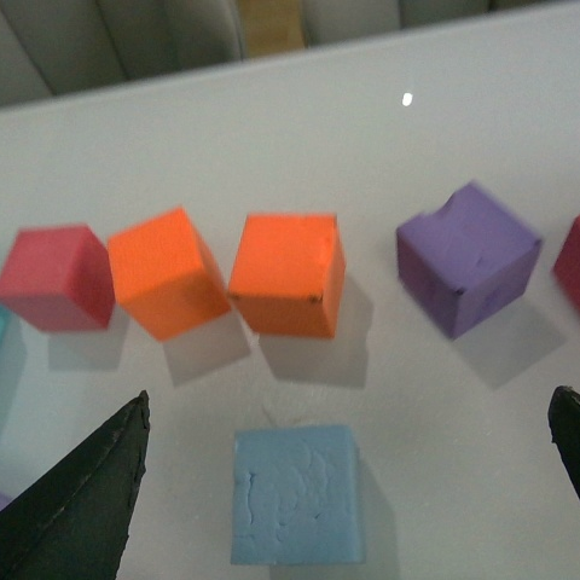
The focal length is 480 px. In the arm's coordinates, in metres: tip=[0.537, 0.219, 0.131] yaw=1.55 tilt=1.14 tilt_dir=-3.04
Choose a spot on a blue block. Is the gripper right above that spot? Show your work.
Blue block: at (295, 500)
Where the gripper would land: (393, 540)
Gap right in the image ≈ -0.040 m
Gap up in the image ≈ 0.009 m
Image right, in the arm's axes = (cos(yaw), sin(yaw)) = (cos(1.55), sin(1.55)) = (0.021, 1.000)
Image up, in the arm's axes = (-sin(yaw), cos(yaw)) = (-1.000, 0.021)
Move = gap right × image right + gap up × image up = -0.040 × (0.021, 1.000) + 0.009 × (-1.000, 0.021) = (-0.010, -0.040) m
Target = tip + move = (0.537, 0.219) + (-0.010, -0.040) = (0.527, 0.179) m
Distance to move = √((-0.010)² + (-0.040)²) = 0.041 m
Lined up (within 0.02 m)? 0.041 ≥ 0.02, so no
